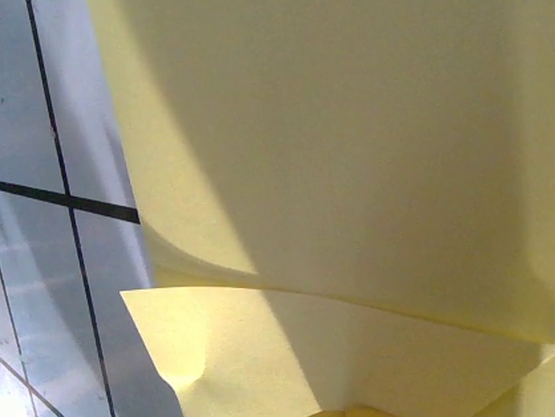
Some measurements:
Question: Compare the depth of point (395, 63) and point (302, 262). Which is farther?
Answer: point (302, 262)

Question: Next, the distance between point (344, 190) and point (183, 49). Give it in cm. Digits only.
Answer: 4.5

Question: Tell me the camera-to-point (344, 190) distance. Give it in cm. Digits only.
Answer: 8.1

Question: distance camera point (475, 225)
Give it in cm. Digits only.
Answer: 6.5

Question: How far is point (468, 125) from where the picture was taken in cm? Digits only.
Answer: 6.3

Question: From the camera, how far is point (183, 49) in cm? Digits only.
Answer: 10.4

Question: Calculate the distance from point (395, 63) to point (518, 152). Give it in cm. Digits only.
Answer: 2.0

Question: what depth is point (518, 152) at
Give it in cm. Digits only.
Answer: 5.9

